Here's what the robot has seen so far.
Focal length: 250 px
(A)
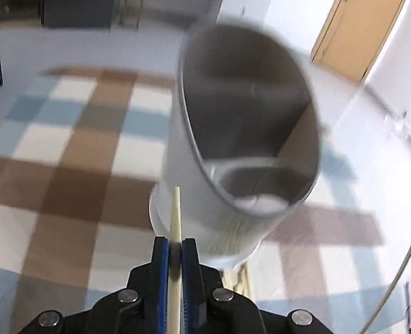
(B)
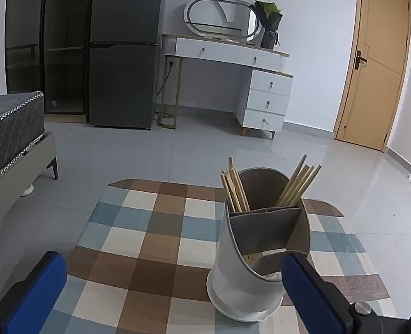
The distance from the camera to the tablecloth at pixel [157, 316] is 288 millimeters.
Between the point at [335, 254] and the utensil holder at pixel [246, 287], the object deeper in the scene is the point at [335, 254].
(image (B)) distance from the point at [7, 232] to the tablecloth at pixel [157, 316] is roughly 825 millimeters
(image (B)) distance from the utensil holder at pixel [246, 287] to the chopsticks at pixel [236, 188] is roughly 113 millimeters
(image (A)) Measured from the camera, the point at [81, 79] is 393 millimeters away.
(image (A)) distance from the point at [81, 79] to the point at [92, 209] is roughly 271 millimeters
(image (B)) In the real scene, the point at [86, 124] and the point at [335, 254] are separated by 1884 millimeters, point to point.
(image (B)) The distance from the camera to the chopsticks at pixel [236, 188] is 270 millimeters.
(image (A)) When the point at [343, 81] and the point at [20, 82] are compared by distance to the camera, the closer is the point at [20, 82].
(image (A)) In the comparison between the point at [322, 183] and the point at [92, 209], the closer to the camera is the point at [92, 209].
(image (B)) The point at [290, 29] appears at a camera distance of 2046 millimeters.
